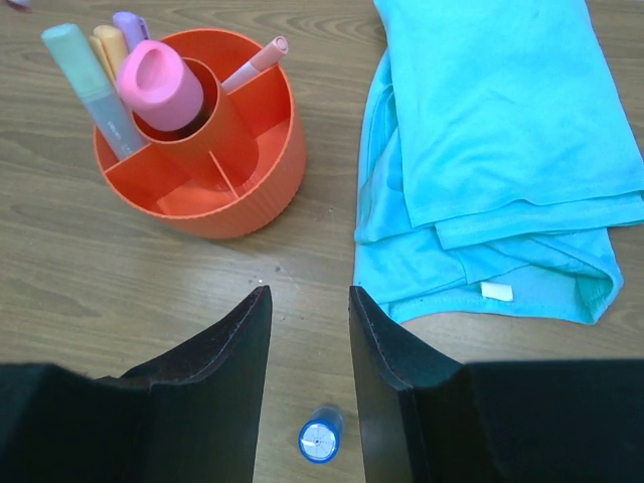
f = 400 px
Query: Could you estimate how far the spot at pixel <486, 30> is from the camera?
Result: I'd estimate 34.9cm.
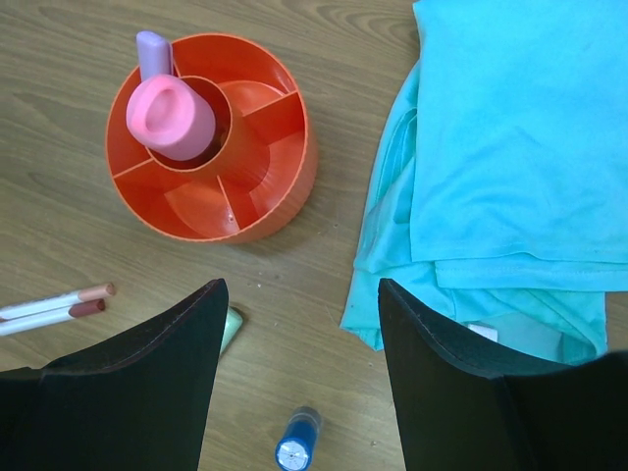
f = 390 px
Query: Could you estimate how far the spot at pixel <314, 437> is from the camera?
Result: I'd estimate 30.6cm.
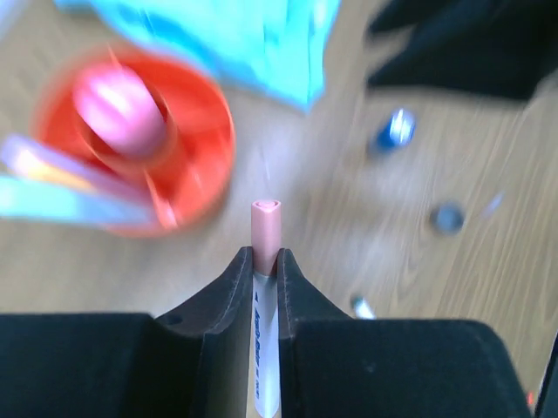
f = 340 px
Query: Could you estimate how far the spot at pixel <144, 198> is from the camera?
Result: I'd estimate 28.1cm.
